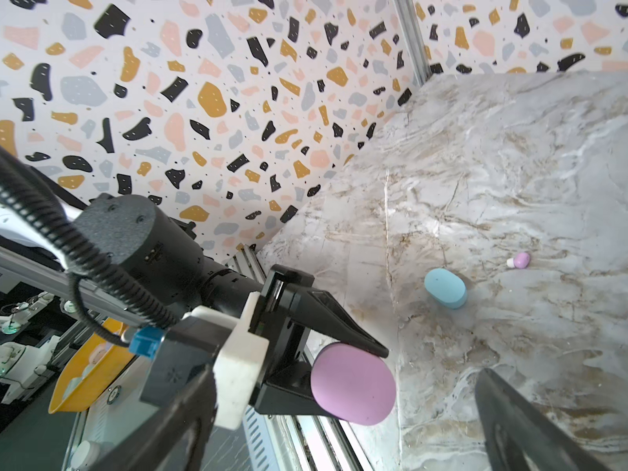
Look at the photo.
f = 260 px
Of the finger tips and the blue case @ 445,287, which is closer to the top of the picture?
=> the blue case @ 445,287
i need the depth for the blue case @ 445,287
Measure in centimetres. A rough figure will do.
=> about 37 cm
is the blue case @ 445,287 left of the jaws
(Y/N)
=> N
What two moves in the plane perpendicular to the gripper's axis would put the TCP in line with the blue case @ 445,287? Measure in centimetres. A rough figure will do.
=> right 14 cm, down 14 cm
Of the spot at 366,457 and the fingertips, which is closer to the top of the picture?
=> the fingertips
